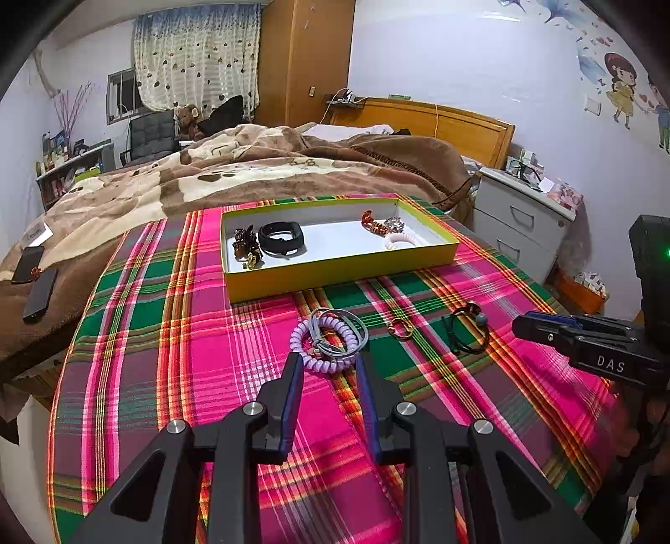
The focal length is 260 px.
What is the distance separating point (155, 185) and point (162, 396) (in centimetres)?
81.8

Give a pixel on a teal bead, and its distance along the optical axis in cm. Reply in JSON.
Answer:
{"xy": [481, 319], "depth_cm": 22.4}

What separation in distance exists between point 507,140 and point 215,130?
222.4cm

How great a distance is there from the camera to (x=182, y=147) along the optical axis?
5.432 feet

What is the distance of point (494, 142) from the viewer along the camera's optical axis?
940 millimetres

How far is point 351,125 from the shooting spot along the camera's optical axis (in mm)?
1707

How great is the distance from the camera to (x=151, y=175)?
2.476 ft

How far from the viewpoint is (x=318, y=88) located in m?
1.60

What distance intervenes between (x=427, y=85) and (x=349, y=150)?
0.88 meters

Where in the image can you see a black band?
(282, 238)

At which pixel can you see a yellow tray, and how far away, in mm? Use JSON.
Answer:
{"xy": [335, 272], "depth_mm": 251}

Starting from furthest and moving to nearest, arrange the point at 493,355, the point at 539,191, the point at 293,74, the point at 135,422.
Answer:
the point at 293,74, the point at 539,191, the point at 493,355, the point at 135,422

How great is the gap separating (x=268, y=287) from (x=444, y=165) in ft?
2.91

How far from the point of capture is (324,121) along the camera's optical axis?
1.81m

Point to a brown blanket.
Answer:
(251,168)

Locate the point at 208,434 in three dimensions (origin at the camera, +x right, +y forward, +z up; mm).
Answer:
(-38, 64, -44)

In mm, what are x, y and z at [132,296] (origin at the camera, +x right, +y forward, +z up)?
(-214, 216, -5)

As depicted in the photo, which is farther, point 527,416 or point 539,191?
point 539,191

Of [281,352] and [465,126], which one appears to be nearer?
[281,352]

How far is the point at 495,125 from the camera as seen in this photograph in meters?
0.90

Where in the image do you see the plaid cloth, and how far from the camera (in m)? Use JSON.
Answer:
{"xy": [210, 356], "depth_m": 0.180}

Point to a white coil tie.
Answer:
(404,242)

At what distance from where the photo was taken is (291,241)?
28.9 centimetres
